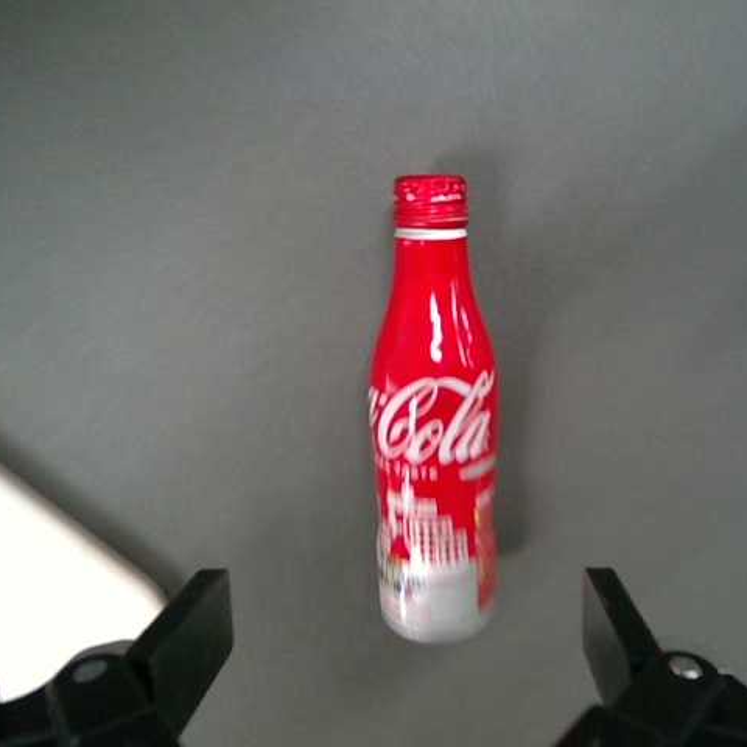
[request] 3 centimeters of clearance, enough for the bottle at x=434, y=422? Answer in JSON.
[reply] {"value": false}
